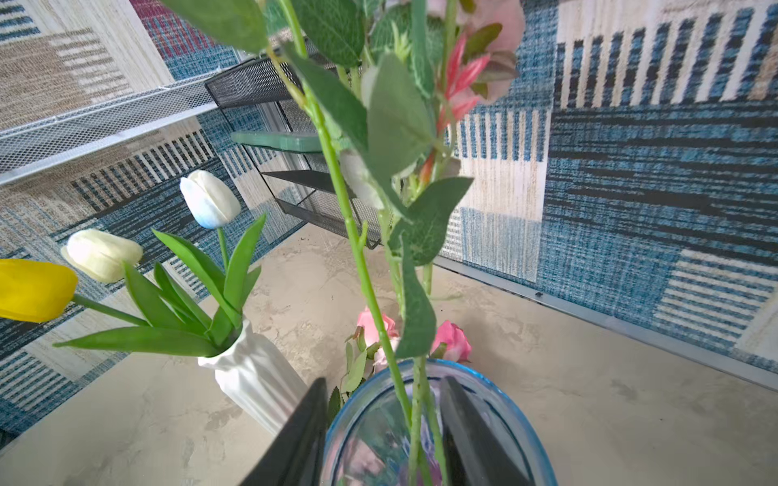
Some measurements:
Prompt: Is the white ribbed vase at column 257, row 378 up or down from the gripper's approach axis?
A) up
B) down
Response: B

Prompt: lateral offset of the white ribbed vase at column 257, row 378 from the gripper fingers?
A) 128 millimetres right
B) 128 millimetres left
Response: B

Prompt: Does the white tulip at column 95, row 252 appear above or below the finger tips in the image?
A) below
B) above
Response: B

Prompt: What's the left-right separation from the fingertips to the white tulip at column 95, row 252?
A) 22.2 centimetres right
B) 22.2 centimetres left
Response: B

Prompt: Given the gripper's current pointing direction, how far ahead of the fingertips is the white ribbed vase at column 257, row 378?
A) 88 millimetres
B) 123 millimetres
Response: B

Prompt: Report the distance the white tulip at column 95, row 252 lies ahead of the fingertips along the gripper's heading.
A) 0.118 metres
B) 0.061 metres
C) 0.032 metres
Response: A

